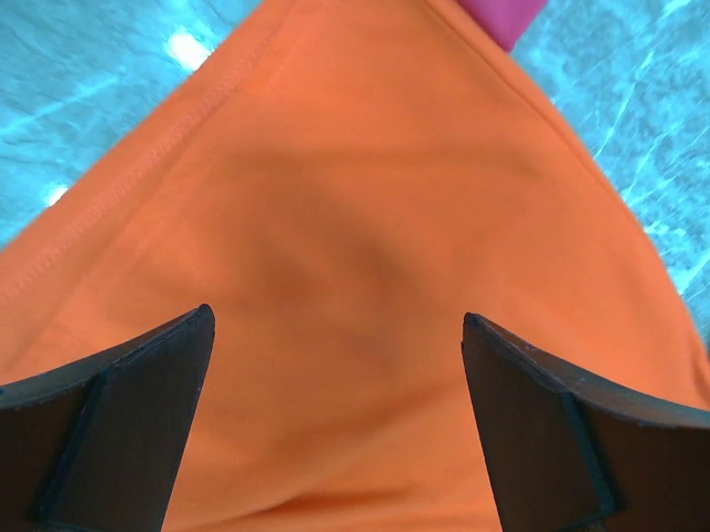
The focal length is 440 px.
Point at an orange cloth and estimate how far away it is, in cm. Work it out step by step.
Position in the image: (361, 177)
Edges: (170, 505), (567, 125)
Size in the image = sqrt((567 - 170)**2 + (505 - 125)**2) = 550 px
True size ~ 30.5 cm
Depth = focal length * true size / size in the image = 440 * 30.5 / 550 = 24.4 cm
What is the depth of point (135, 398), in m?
0.098
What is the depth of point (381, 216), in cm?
23.6
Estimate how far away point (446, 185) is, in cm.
24.1
